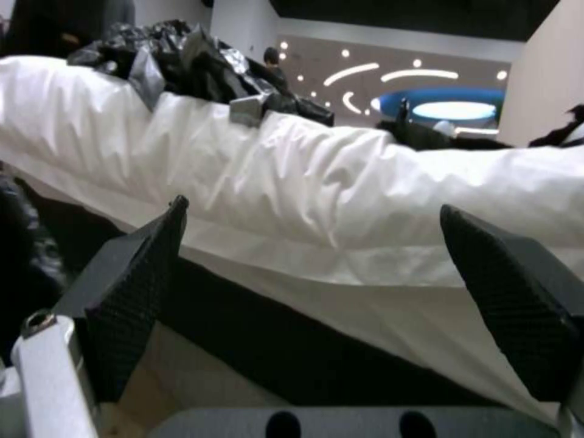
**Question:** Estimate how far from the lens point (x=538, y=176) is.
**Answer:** 32.5 cm.

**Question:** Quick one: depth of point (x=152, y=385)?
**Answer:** 71.8 cm.

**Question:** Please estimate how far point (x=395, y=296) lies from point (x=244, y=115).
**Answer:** 31.3 cm.

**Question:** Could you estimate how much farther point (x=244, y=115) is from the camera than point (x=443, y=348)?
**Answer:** 10.5 cm.

